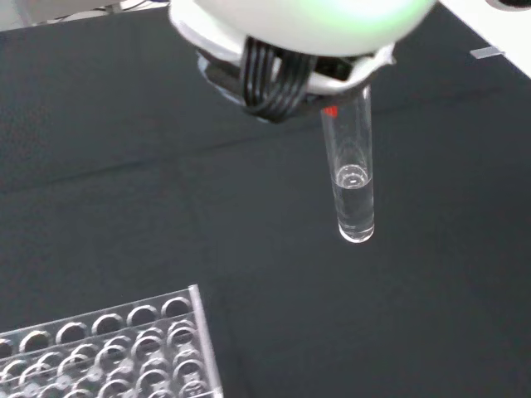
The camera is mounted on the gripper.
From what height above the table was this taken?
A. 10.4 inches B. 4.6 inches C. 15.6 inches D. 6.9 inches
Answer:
C
